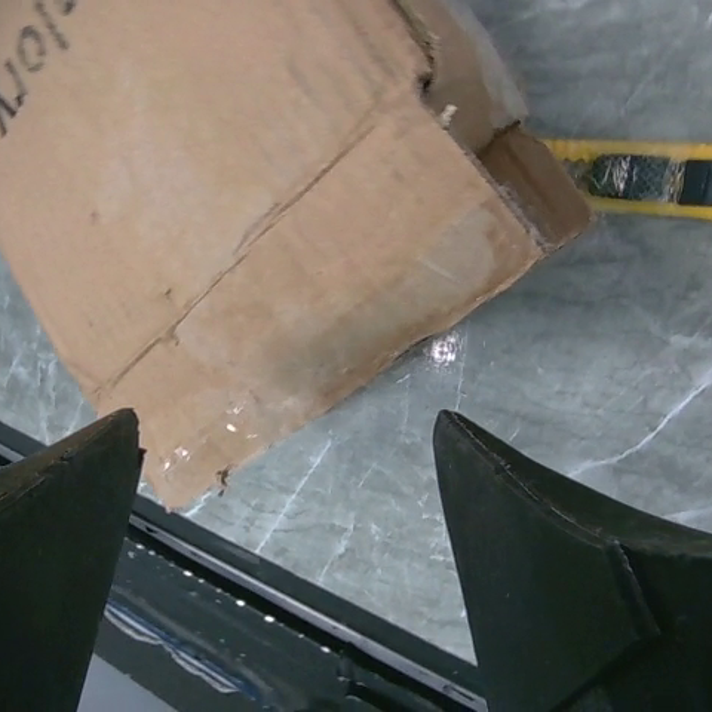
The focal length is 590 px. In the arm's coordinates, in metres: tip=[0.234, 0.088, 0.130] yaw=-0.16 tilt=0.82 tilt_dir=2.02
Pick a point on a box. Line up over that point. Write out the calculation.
Box: pixel (241, 199)
Spot straight below the gripper: (327, 402)
Error right in the picture ≈ -0.023 m
Error up in the picture ≈ 0.057 m
Picture right, in the arm's axes = (cos(yaw), sin(yaw)) = (cos(-0.16), sin(-0.16)) = (0.987, -0.159)
Picture up, in the arm's axes = (-sin(yaw), cos(yaw)) = (0.159, 0.987)
Move = error right × picture right + error up × picture up = -0.023 × (0.987, -0.159) + 0.057 × (0.159, 0.987) = (-0.014, 0.060) m
New position = tip + move = (0.234, 0.088) + (-0.014, 0.060) = (0.220, 0.148) m
Length of the move = √((-0.014)² + 0.060²) = 0.062 m
Already lined up (within 0.02 m)? 0.062 ≥ 0.02, so no
